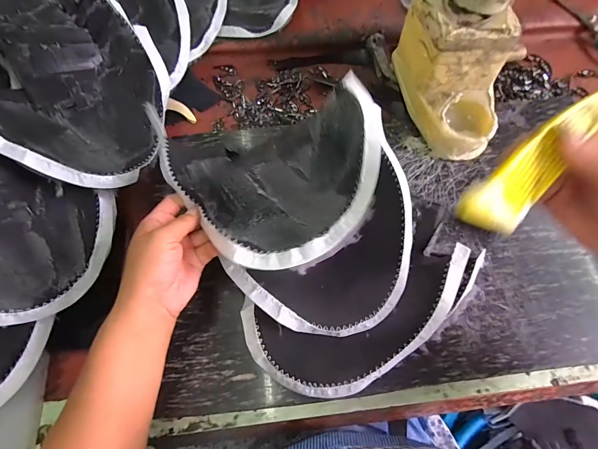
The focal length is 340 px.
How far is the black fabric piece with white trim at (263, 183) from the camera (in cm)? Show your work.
Opposite edges: (159, 165), (380, 165)
True size ≈ 22.1 cm
Size in the image = 380 − 159 = 221 px
Depth = focal length × true size ÷ size in the image = 340 × 22.1 ÷ 221 = 34.0 cm
